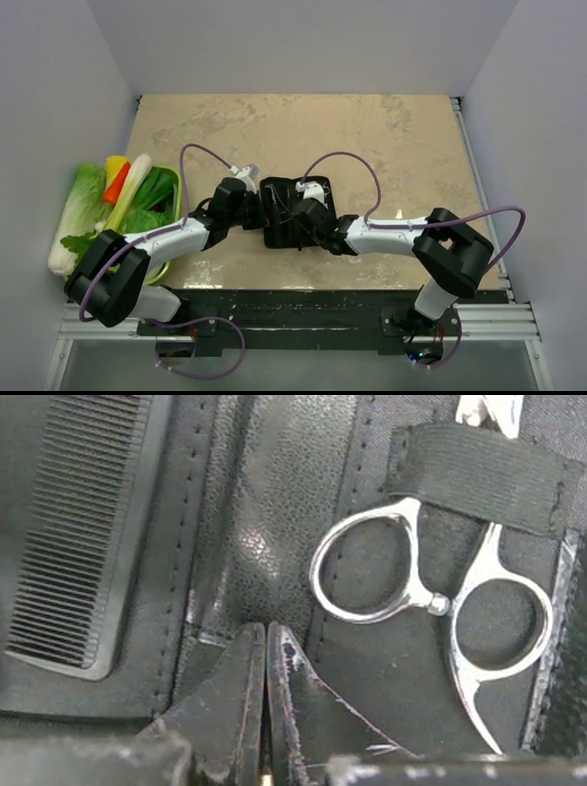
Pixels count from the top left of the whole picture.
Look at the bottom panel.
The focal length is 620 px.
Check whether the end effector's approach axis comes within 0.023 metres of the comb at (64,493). No
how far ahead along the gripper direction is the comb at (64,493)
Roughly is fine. 2 centimetres
